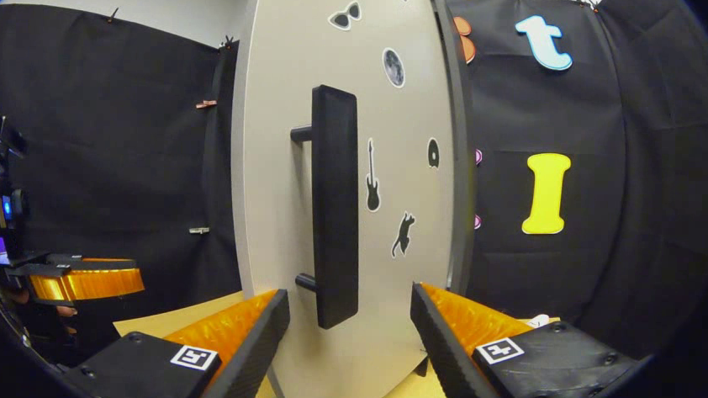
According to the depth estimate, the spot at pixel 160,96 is 96.6 cm from the camera.
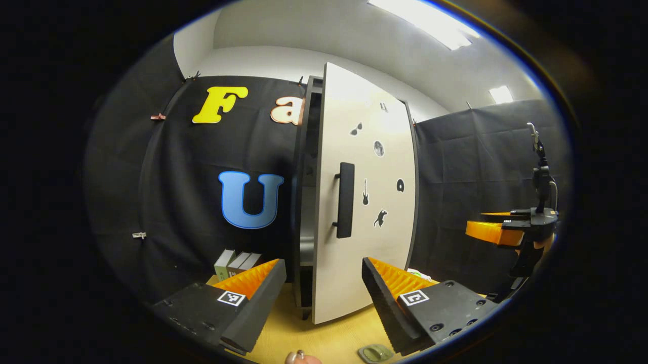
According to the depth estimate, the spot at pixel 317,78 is 44.2 cm from the camera.
